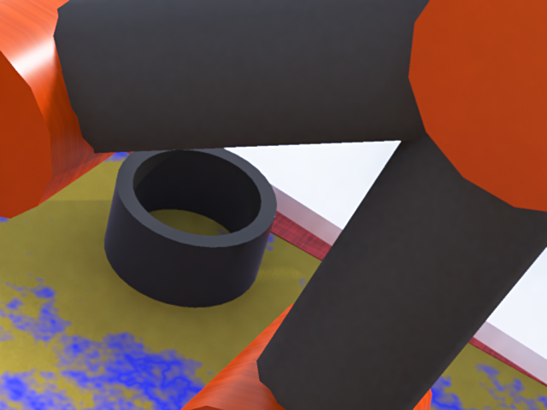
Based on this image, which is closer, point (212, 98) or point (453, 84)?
point (453, 84)

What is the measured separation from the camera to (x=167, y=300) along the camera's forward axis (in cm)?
80.2

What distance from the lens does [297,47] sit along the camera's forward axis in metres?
0.47

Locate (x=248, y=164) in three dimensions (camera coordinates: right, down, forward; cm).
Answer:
(-1.5, -2.4, 84.1)

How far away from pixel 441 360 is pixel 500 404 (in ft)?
0.95

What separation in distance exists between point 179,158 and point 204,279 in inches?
3.43

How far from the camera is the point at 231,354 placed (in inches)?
30.90

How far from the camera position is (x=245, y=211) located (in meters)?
0.84

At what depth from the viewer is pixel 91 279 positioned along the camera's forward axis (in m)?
0.80

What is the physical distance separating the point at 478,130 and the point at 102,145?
0.566ft

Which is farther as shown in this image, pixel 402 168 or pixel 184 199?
pixel 184 199

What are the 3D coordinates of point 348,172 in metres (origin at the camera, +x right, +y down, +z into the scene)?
(0.049, -0.021, 0.909)

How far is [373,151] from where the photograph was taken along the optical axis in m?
0.93

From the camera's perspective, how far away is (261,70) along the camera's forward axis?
48.1 cm

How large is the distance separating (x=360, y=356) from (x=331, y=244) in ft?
1.16

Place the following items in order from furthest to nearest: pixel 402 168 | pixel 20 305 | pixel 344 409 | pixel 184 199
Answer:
1. pixel 184 199
2. pixel 20 305
3. pixel 344 409
4. pixel 402 168

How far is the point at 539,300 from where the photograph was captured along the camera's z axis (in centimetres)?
85.5

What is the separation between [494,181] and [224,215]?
0.44 meters

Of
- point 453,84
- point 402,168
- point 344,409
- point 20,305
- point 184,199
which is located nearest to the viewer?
point 453,84

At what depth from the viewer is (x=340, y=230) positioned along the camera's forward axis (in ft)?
2.84

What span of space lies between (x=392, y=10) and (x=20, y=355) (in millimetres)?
372

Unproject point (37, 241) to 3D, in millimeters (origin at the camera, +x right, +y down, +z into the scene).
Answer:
(-138, 21, 818)

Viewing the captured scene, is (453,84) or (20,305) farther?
(20,305)
